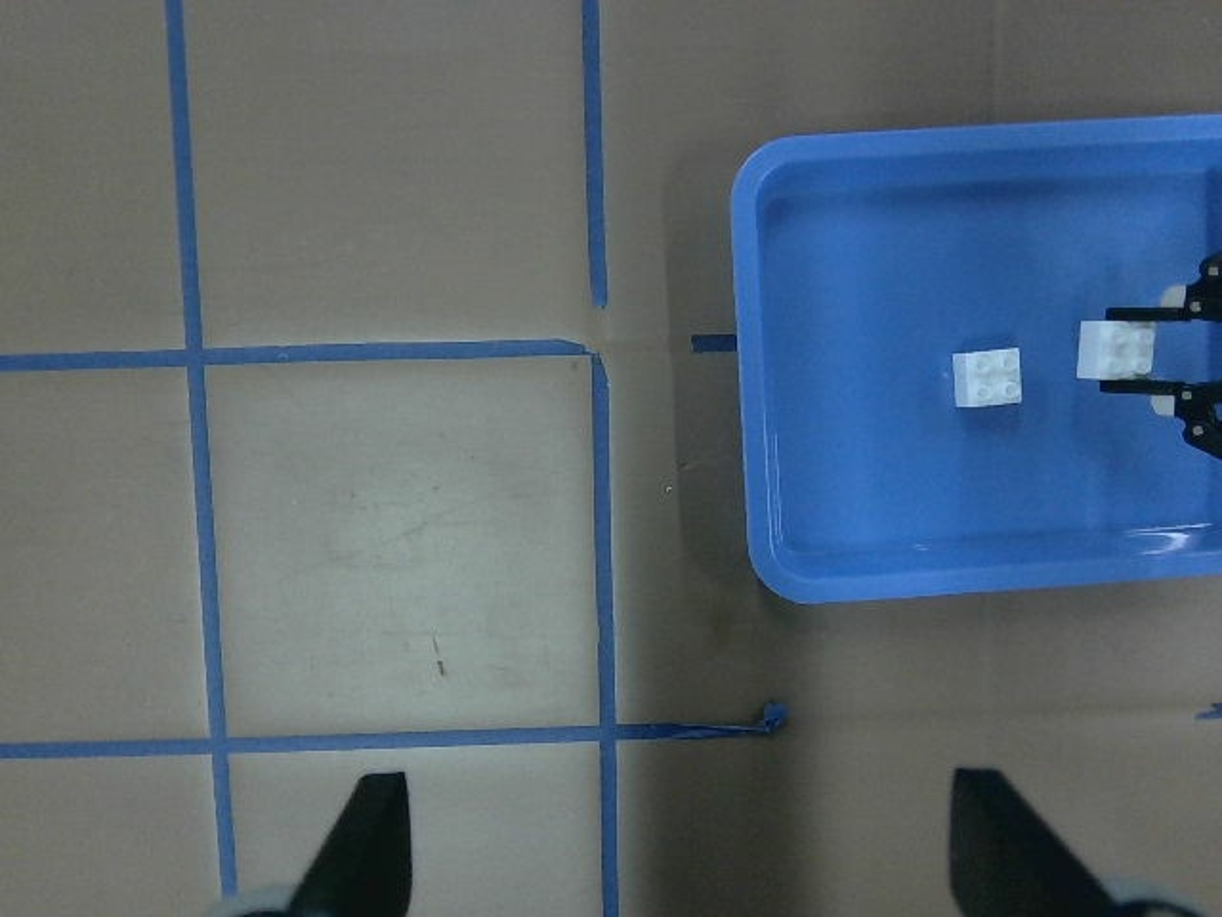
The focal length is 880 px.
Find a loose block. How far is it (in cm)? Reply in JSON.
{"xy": [988, 377], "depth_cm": 51.6}
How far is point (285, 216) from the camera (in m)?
0.521
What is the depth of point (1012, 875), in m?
0.122
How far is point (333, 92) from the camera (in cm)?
51.5
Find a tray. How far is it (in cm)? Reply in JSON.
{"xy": [955, 516], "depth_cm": 54.4}
